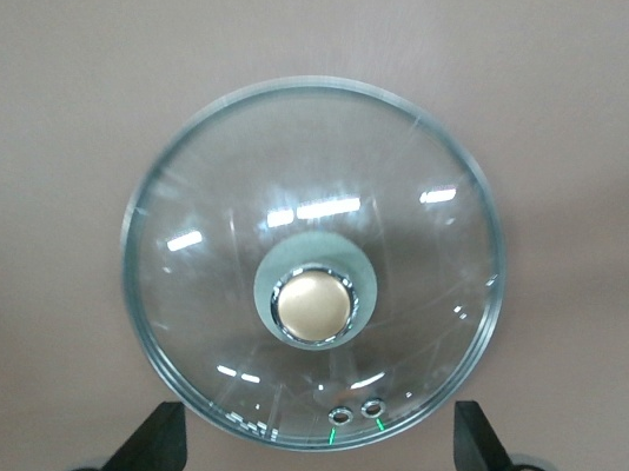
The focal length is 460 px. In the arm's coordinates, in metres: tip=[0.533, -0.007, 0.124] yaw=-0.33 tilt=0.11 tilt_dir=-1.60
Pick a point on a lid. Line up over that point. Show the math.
Lid: pixel (313, 245)
Where the gripper would land: (325, 333)
Error right in the image: about -0.005 m
Error up in the image: about 0.042 m
Image right, in the arm's axes = (cos(yaw), sin(yaw)) = (cos(-0.33), sin(-0.33)) = (0.946, -0.324)
Image up, in the arm's axes = (-sin(yaw), cos(yaw)) = (0.324, 0.946)
Move = error right * image right + error up * image up = -0.005 * (0.946, -0.324) + 0.042 * (0.324, 0.946) = (0.009, 0.041) m
Target = tip + move = (0.533, -0.007) + (0.009, 0.041) = (0.542, 0.034) m
Distance to move = sqrt(0.009^2 + 0.041^2) = 0.042 m
Lined up before the move (within 0.02 m)? 0.042 >= 0.02, so no
